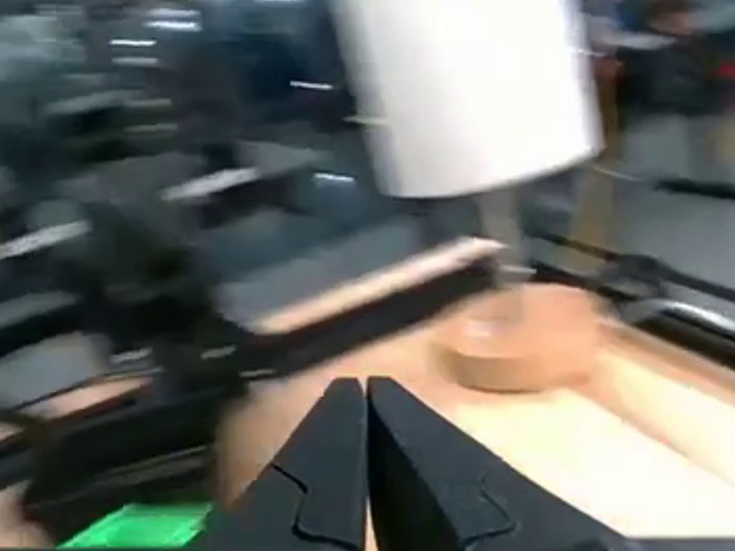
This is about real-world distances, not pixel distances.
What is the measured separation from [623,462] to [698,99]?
3.14m

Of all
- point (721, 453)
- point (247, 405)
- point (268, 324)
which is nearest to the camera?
point (721, 453)

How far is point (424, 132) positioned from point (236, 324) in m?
0.30

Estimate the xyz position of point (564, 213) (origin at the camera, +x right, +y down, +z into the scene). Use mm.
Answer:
(923, -289, 3299)

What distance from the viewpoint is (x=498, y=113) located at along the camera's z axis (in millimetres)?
481

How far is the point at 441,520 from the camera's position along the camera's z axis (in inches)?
2.55

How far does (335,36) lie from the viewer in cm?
347.1

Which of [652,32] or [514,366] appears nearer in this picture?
[514,366]

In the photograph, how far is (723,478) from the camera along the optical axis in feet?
1.36

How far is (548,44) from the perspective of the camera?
0.48 meters

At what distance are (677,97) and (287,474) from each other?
4319mm

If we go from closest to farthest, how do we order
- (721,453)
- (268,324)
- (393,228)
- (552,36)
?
1. (721,453)
2. (552,36)
3. (268,324)
4. (393,228)

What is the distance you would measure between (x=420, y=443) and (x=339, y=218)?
3.59 meters

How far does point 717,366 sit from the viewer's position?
0.52m

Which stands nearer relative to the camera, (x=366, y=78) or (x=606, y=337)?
(x=366, y=78)

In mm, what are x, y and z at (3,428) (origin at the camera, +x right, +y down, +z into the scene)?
(-343, 145, 603)

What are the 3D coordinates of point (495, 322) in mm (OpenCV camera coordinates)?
(111, 42, 607)

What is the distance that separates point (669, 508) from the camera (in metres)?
0.40

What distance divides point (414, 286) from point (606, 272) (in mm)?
207

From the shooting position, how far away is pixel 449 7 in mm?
461

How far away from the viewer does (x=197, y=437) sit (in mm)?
549

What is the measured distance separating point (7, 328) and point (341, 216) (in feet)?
9.11

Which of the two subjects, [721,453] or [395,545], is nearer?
[395,545]
